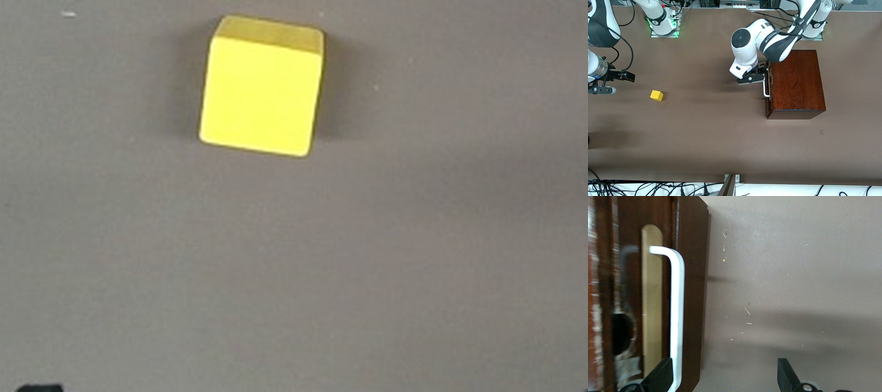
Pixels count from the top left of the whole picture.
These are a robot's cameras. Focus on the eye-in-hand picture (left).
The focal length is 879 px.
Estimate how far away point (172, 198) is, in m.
0.450
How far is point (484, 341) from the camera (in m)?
0.486
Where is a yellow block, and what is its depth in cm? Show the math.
Location: (265, 87)
Opposite edges: (203, 76), (320, 94)
Size in the image = √((320 - 203)² + (94 - 76)²) = 118 px
True size ≈ 5.1 cm
Depth = focal length · true size / size in the image = 879 · 5.1 / 118 = 38.0 cm
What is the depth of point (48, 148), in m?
0.437
